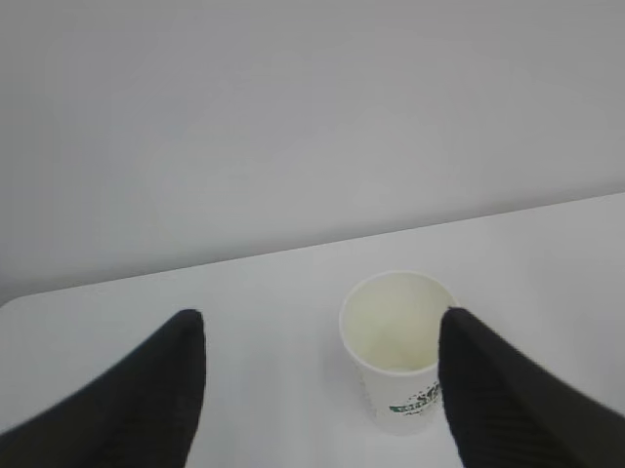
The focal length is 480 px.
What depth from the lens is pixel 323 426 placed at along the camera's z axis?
408 mm

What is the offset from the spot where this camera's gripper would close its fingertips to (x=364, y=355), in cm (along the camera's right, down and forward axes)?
(4.1, 8.4, 28.4)

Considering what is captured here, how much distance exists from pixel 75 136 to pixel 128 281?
18.7 cm

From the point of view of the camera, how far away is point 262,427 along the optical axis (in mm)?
414

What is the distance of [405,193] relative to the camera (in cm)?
56.8

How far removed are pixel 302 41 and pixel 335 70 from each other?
0.04m

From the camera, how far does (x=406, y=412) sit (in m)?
0.36

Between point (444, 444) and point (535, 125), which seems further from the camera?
point (535, 125)

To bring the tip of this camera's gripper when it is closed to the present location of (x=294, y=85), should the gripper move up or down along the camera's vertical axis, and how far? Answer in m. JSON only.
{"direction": "up", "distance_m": 0.157}

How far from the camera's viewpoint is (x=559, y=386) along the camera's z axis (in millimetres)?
82

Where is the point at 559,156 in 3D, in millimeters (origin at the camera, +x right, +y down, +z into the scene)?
(284, -71, 558)

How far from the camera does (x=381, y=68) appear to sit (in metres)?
0.45

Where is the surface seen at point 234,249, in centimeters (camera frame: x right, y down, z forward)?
(-9.7, 3.8, 59.4)

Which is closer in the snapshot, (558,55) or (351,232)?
(558,55)

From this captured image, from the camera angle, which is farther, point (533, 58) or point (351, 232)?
point (351, 232)

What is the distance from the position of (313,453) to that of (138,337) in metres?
0.22

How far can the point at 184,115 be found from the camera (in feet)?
1.51

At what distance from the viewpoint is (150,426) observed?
0.09m

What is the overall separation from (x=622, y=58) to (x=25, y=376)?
0.67 metres

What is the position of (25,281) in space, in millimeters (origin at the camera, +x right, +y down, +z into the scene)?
(-346, 76, 585)

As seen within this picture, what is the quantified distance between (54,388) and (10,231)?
182 millimetres

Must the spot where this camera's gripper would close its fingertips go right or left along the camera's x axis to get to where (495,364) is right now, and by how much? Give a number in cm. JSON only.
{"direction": "right", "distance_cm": 3.1}

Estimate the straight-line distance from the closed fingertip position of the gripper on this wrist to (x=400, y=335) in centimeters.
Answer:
30.7

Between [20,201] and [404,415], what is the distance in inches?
16.99

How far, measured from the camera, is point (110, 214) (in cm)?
53.2
